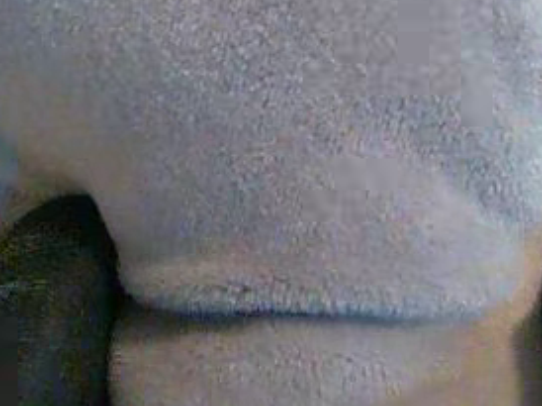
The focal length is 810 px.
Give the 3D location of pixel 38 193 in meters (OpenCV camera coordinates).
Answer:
(-0.025, -0.001, 0.086)

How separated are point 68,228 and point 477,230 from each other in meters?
0.04

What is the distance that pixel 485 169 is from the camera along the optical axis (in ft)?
0.25

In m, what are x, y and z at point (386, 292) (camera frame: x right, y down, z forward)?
(0.011, 0.008, 0.076)

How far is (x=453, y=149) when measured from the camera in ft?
0.25

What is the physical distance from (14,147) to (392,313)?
4.0 cm

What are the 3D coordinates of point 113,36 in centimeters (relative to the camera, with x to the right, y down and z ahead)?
(-1.3, -1.3, 6.5)

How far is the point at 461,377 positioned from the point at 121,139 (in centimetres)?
4.1

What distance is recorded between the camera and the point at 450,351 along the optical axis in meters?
0.08

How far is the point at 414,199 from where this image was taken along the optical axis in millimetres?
75

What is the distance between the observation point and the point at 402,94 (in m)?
0.07

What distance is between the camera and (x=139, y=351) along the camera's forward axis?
0.08 m

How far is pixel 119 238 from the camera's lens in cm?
7.9

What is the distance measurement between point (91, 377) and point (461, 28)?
47 millimetres

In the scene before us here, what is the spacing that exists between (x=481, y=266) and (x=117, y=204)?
36mm

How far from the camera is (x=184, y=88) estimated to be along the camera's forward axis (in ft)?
0.22

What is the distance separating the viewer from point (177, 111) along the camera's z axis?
0.225 ft

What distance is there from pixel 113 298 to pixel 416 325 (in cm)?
3.0
